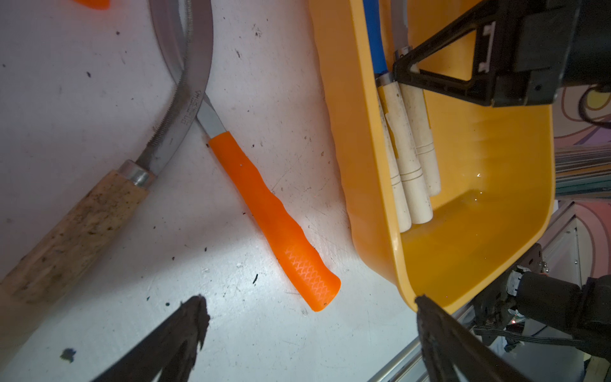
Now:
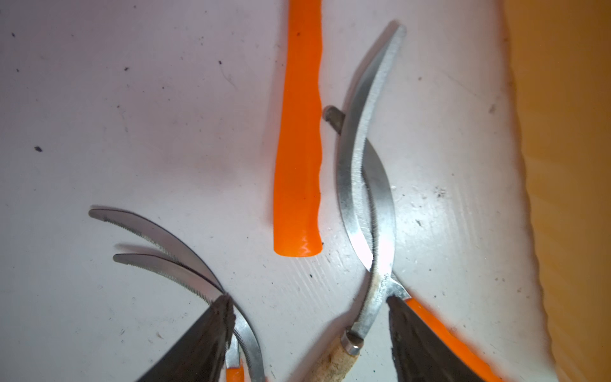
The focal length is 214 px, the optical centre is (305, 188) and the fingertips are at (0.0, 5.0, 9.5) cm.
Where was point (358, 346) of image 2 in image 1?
[148, 178]
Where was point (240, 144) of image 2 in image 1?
out of view
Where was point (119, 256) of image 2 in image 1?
out of view
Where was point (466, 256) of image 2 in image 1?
[280, 105]
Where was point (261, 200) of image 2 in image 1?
out of view
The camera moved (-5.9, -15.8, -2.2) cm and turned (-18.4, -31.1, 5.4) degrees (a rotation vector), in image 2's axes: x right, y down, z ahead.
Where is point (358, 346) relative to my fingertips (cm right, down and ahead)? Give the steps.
Same point in image 1: (148, 178)
Lens distortion: small
With the camera's turn undone = (148, 178) rotated by (18.4, 31.1, -5.4) degrees = (279, 121)
Disparity in y = 121 - 346 = -225 px
Pixels from centre = 121 - 188 = -67 px
Depth = (focal length * move down - pixels from centre * move ahead) / disparity = (214 * (-15.8) - (-67) * (-2.2)) / (-225) = (-3381.2 - 147.4) / (-225) = -3528.6 / (-225) = 15.7 cm
Right of the camera ≈ 3.8 cm
Down from the camera ≈ 10.9 cm
Offset = (right, down, depth) - fingertips = (3.8, 10.9, 15.7) - (0.0, 5.0, 9.5) = (3.8, 5.9, 6.2) cm
Between the fingers? no
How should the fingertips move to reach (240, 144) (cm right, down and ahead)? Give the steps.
Same point in image 1: out of view, so can't triangulate
Depth ≈ 13.7 cm
Right of the camera ≈ -4.2 cm
Down from the camera ≈ -2.6 cm
Offset = (right, down, depth) - fingertips = (-4.2, -2.6, 13.7) - (0.0, 5.0, 9.5) = (-4.2, -7.6, 4.2) cm
Between the fingers? no
